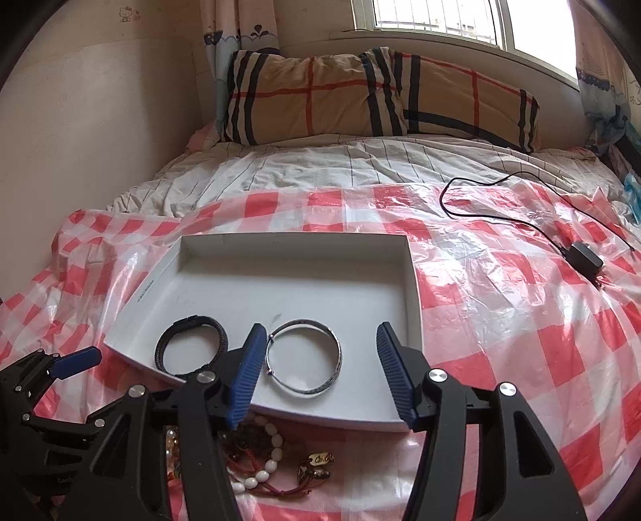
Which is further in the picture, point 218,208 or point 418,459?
point 218,208

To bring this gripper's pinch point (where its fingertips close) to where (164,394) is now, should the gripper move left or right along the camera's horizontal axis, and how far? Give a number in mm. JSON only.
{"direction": "left", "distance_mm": 59}

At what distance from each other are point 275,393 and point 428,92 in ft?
2.924

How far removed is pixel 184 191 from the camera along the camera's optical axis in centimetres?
56.7

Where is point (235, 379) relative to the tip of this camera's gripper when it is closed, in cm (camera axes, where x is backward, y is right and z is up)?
(5.1, -3.2, -0.3)

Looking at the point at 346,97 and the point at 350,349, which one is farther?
the point at 346,97

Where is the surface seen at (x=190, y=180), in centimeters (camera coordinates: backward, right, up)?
(-60.6, -38.0, 25.5)

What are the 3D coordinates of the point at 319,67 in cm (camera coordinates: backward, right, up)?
(-62.6, -0.7, 67.6)

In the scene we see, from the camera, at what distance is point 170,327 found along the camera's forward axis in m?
0.212

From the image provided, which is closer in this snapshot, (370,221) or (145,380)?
(145,380)

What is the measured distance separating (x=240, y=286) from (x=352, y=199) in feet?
0.793

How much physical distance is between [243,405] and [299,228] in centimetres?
29.3

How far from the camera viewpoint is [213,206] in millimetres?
432

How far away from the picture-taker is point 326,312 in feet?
0.743

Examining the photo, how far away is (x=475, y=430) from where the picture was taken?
11.8 cm

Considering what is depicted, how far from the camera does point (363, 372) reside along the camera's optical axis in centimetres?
17.8

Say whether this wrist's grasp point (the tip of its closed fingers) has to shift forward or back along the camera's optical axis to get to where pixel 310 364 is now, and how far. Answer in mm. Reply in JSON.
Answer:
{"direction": "forward", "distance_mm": 58}

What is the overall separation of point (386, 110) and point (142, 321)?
813mm

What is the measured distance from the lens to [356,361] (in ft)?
0.613

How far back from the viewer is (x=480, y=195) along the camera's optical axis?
374 mm

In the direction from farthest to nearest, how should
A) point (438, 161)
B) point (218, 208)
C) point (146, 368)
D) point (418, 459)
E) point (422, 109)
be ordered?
point (422, 109)
point (438, 161)
point (218, 208)
point (146, 368)
point (418, 459)

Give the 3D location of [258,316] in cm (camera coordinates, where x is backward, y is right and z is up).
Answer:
(-23.0, -6.2, -4.6)

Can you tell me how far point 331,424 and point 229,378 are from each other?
9.3cm

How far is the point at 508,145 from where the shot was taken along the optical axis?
0.589m

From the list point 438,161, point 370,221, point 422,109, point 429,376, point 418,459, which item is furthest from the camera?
point 422,109

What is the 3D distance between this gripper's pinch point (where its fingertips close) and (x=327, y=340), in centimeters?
7.8

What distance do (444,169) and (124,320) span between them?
65.7 cm
